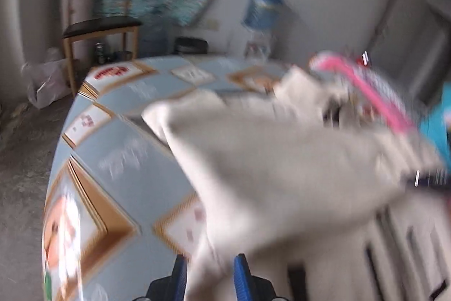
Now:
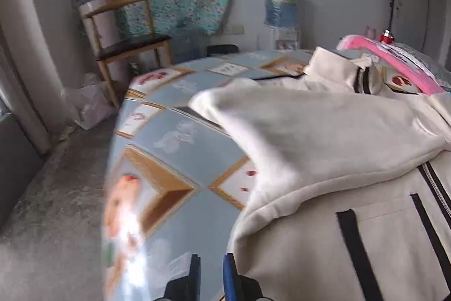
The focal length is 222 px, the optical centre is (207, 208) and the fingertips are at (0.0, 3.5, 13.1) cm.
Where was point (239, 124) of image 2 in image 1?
[192, 153]
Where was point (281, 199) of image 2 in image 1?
[230, 251]
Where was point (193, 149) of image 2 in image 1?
[140, 177]
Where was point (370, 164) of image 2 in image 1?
[325, 211]
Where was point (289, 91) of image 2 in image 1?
[254, 116]
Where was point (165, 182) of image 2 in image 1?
[105, 216]
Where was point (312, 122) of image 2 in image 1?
[272, 156]
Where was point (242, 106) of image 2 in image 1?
[199, 128]
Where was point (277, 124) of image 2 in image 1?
[234, 156]
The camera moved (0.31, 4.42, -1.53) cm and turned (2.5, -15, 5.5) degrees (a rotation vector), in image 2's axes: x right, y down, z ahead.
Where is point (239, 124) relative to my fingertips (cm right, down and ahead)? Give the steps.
Same point in image 1: (192, 153)
Lens distortion: too large to triangulate
Depth by eye ≈ 20.4 cm
Right of the camera ≈ 3.1 cm
Down from the camera ≈ -8.2 cm
Offset = (right, down, depth) − fingertips = (3.1, -8.2, 20.4) − (0.0, 3.5, 13.1) = (3.1, -11.7, 7.3) cm
Between the fingers? no
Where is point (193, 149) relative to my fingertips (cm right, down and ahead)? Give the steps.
Same point in image 1: (140, 177)
Lens distortion: small
Without the rotation = (140, 177) rotated by (-2.5, 15, -5.5) degrees = (198, 192)
Disparity in y = 192 − 149 = 43 px
Pixels from centre = 192 − 208 = -16 px
Depth = (focal length × move down − pixels from centre × move ahead) ÷ disparity = (222 × 4.42 − (-16) × (-1.53)) ÷ 43 = (981.24 − 24.48) ÷ 43 = 956.76 ÷ 43 = 22.3 cm
Right of the camera = (x − centre x) × depth ÷ focal length = (193 − 207) × 22.3 ÷ 222 = -1.4 cm
Down from the camera = (y − centre y) × depth ÷ focal length = (149 − 208) × 22.3 ÷ 222 = -5.9 cm
Offset = (right, down, depth) − fingertips = (-1.4, -5.9, 22.3) − (0.0, 3.5, 13.1) = (-1.4, -9.4, 9.2) cm
Between the fingers? no
